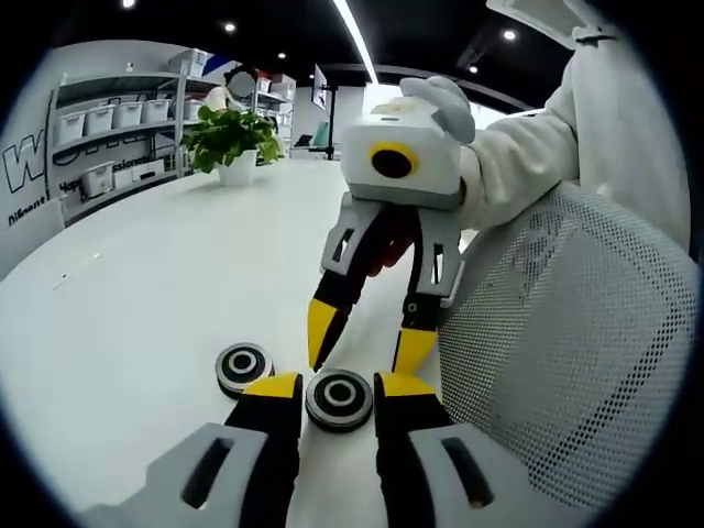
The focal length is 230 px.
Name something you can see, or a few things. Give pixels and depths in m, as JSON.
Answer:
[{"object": "potted plant", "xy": [231, 139], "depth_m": 0.599}]

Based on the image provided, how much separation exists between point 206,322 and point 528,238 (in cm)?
33.0

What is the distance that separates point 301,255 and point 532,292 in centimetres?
28.3

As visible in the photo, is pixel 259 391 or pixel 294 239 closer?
pixel 259 391

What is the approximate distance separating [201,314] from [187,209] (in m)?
0.439

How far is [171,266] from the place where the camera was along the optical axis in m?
0.261

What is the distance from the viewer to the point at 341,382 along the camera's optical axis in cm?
13.7

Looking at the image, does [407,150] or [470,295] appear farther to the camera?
[470,295]

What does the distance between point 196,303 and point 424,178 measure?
24.1 cm

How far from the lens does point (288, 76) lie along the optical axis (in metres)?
3.825

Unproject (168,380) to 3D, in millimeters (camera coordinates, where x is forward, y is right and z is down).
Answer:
(127, -140, 88)

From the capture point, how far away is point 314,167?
50.07 inches

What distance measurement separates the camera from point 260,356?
149 mm

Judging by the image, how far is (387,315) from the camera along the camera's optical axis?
0.230 meters

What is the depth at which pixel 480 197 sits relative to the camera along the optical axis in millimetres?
194

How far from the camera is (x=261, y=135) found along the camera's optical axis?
2.096ft

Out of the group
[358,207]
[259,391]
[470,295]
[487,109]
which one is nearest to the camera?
[259,391]

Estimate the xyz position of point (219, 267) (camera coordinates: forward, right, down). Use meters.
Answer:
(0.274, -0.167, 0.000)
